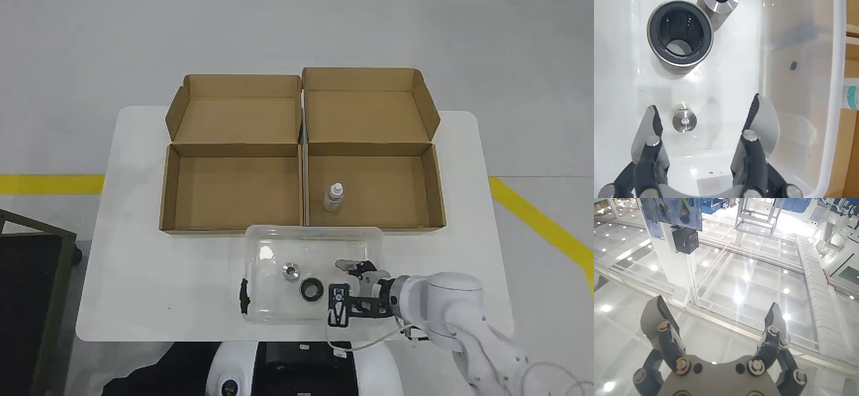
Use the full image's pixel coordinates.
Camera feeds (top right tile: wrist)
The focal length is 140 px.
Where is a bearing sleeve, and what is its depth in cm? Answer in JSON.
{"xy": [680, 36], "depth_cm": 15.9}
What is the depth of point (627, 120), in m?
0.155
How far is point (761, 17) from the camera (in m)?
0.188
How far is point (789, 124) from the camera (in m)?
0.158
